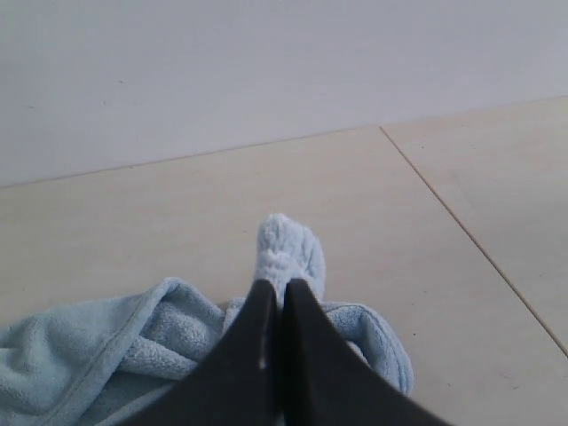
pixel [398, 228] depth (from camera): 51.4 cm
d(pixel [555, 234], pixel [536, 204]): 5.2 cm
depth at pixel [93, 411]: 34.8 cm
pixel [335, 65] depth from viewpoint: 58.5 cm
depth margin pixel [432, 33] over pixel [199, 346]: 21.0 cm
pixel [555, 234] camera range: 50.6 cm
d(pixel [199, 346], pixel [335, 65]): 39.3 cm
